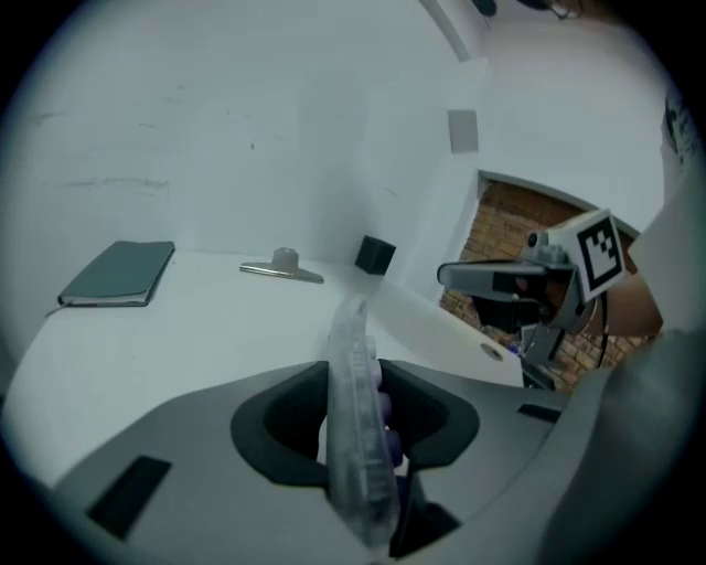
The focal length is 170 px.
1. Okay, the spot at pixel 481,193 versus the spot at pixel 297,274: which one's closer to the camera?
spot at pixel 297,274
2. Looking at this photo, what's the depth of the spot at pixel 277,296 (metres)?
0.286
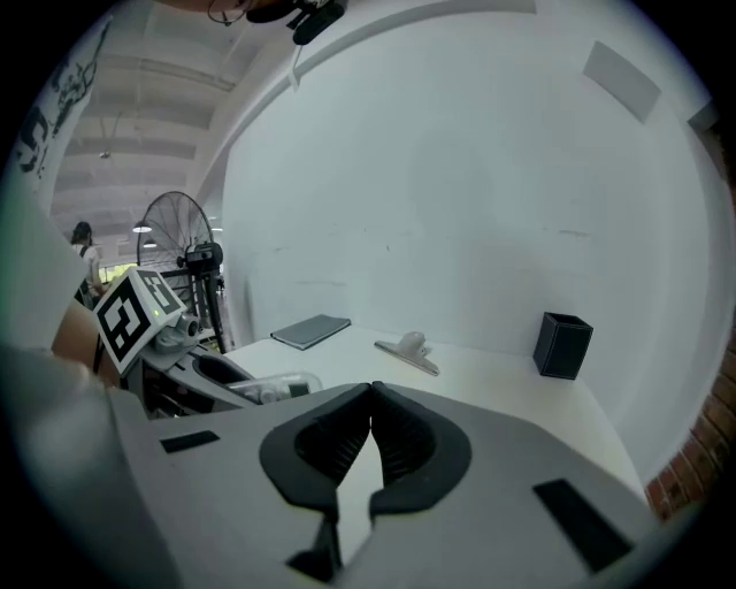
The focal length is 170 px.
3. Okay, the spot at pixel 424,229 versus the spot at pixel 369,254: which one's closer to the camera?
spot at pixel 424,229
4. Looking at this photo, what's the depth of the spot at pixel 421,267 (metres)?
0.467
